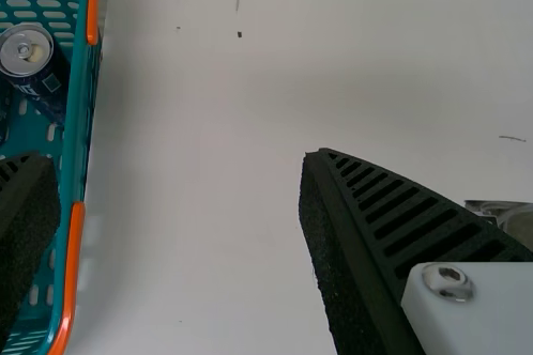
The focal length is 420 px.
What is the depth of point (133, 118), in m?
0.365
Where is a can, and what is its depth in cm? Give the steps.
Position in the image: (28, 56)
Edge pixels: (21, 90), (60, 51)
Size in the image = √((60 - 21)² + (90 - 51)²) = 55 px
Real size ≈ 5.1 cm
Depth = focal length × real size / size in the image = 420 × 5.1 / 55 = 38.9 cm
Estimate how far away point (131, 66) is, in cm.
38.1
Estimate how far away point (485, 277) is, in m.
0.066
